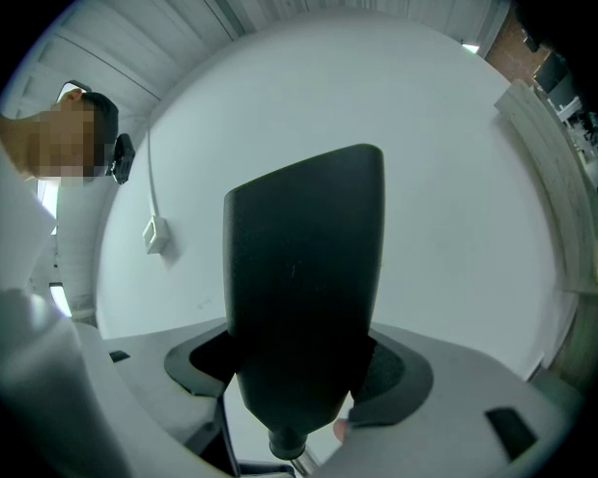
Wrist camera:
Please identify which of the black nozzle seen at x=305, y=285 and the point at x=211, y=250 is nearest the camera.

The black nozzle seen at x=305, y=285 is nearer the lens.

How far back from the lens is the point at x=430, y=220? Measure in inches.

The camera is 8.3 in from the point at x=430, y=220.

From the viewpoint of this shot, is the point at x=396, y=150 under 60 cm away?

yes

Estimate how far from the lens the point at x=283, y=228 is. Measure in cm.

Its depth is about 6.6 cm.

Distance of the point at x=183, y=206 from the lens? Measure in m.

Depth: 0.348 m.

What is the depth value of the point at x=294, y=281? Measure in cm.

Roughly 6.6 cm from the viewpoint.

